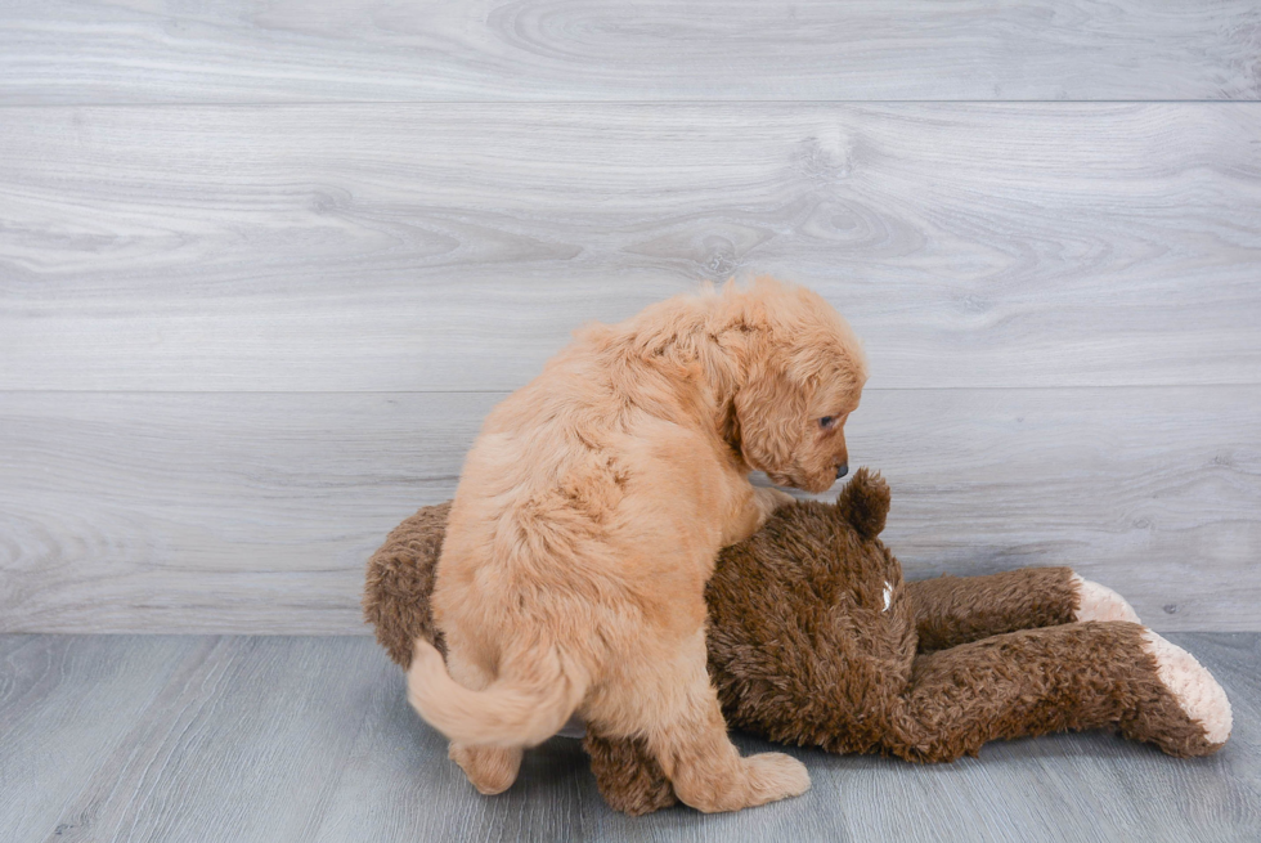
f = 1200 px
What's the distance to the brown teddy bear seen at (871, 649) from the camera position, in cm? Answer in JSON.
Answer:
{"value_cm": 68.6}
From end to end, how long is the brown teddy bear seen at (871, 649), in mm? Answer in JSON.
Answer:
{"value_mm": 490}
